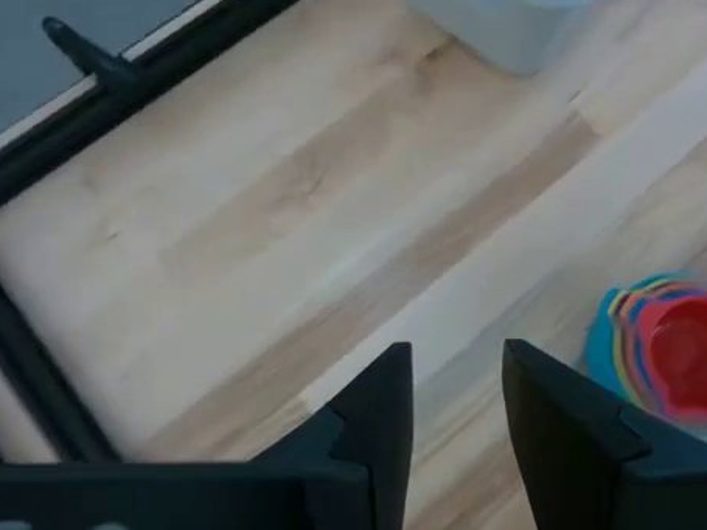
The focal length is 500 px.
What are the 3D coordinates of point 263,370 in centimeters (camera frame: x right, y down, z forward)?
(-5.6, 6.7, 32.5)

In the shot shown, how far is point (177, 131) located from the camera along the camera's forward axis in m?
0.370

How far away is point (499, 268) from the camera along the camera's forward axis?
324 millimetres

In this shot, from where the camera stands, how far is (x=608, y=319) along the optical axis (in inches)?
10.18

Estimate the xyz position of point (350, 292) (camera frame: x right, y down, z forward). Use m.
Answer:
(-0.001, 0.018, 0.331)

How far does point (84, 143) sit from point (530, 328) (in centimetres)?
32.9

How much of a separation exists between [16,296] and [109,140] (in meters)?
0.120

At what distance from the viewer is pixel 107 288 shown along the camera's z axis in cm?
34.9

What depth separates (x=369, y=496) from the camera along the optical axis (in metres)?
0.056

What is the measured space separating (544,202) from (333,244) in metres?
0.146

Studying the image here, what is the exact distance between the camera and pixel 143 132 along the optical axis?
37.3cm

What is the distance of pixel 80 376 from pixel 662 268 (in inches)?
15.12

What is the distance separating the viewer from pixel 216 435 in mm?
319

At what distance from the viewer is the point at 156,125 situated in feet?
1.223

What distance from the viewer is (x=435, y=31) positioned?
0.369 meters

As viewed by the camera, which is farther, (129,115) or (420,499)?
(129,115)

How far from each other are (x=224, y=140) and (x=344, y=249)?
11.6cm

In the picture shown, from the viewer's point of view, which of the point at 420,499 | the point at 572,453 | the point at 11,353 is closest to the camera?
the point at 572,453

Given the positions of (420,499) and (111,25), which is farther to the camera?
(111,25)

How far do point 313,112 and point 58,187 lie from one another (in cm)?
18.2

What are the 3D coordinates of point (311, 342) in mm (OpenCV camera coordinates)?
(-26, 50, 326)

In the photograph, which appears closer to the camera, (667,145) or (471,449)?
(471,449)

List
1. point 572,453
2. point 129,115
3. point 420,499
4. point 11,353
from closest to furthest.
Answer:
point 572,453
point 420,499
point 11,353
point 129,115
